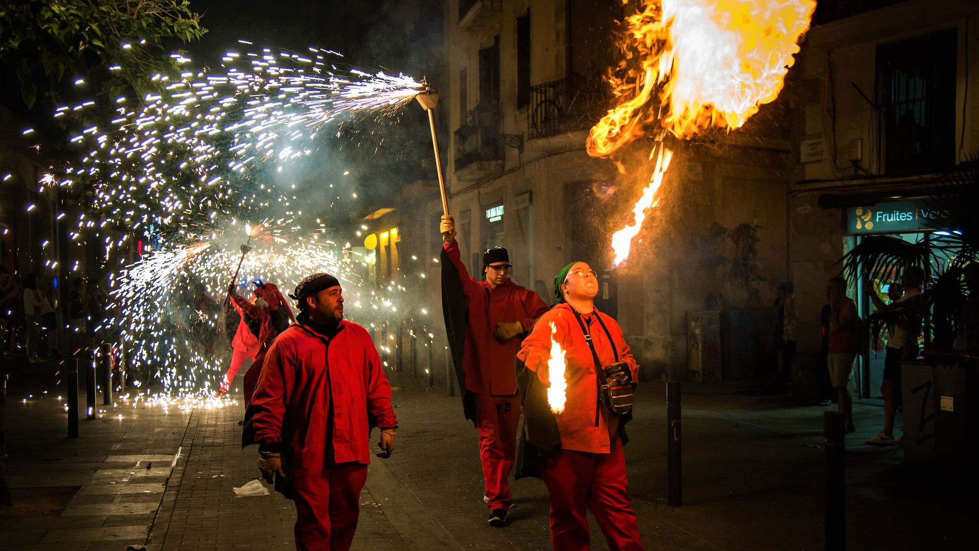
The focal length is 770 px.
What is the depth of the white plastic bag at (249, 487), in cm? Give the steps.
Endpoints: (233, 491), (267, 488)
Physical span ≈ 28.5 cm
Apparent span = √((267 − 233)² + (491 − 488)²) = 34 px
Depth = focal length × physical span ÷ apparent span = 770 × 28.5 ÷ 34 = 645.4 cm
